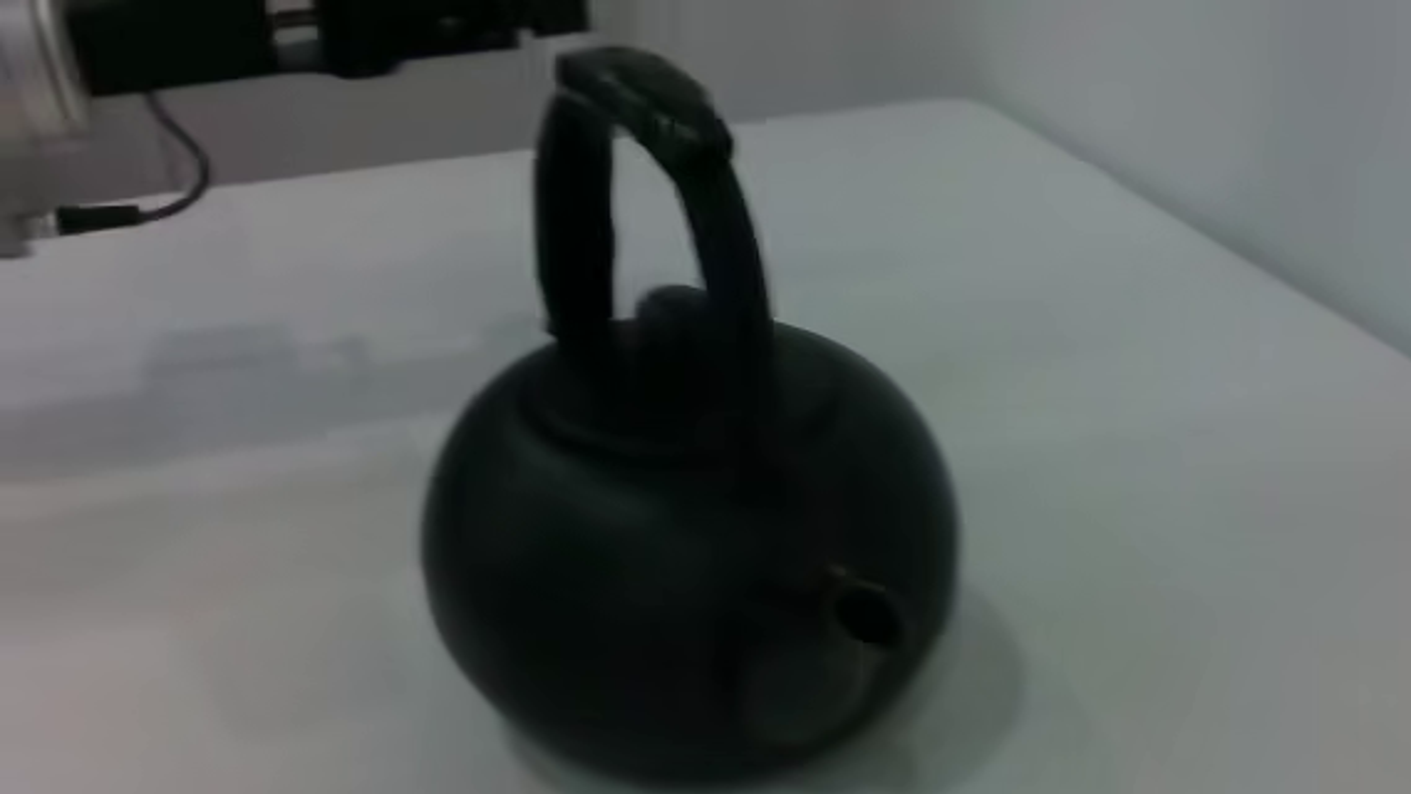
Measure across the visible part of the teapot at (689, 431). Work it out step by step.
True span: about 11.3 cm
Edges: (499, 374), (955, 512)
Span in the image = sqrt((955 - 499)^2 + (512 - 374)^2) = 476 px
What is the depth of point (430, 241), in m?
0.645
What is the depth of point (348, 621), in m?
0.423
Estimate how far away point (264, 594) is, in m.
0.434
